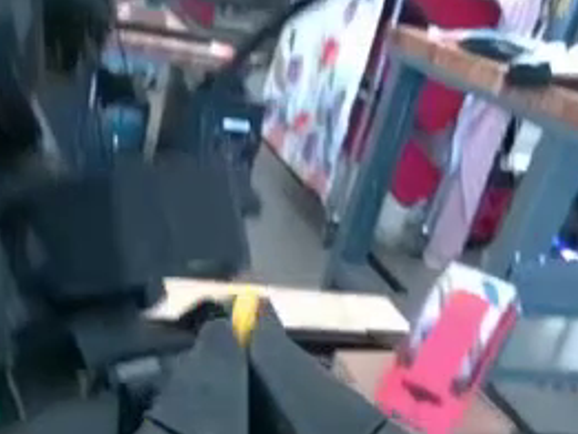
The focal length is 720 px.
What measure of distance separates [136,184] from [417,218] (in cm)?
294.1

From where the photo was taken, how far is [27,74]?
0.202 meters

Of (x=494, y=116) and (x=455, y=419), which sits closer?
(x=455, y=419)

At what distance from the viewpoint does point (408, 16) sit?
264.6cm

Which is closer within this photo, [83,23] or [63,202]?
[63,202]

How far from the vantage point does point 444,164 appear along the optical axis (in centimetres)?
295.4

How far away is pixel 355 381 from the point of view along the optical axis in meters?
0.571

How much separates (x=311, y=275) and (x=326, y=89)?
876 millimetres

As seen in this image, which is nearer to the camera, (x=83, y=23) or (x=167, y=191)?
(x=167, y=191)

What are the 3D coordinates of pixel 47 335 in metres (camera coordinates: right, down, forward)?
(-0.071, 0.035, 0.203)

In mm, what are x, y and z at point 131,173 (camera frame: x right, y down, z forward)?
(-42, -11, 187)

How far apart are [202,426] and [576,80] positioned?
1304 millimetres

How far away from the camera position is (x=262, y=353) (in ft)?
0.310

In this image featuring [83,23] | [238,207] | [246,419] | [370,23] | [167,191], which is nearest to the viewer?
[246,419]

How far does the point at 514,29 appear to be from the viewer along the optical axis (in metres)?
2.599

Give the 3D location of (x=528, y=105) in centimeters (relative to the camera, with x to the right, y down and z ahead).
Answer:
(39.3, -18.6, 129.4)

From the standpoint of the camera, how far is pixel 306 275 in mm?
2508

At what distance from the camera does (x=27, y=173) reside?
0.712ft

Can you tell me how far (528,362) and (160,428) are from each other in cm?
166.8

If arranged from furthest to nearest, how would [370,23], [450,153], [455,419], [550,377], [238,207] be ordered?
[450,153]
[370,23]
[550,377]
[455,419]
[238,207]

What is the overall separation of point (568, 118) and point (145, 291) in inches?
44.53

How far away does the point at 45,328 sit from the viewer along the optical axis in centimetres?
20.2

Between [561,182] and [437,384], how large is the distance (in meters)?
0.822
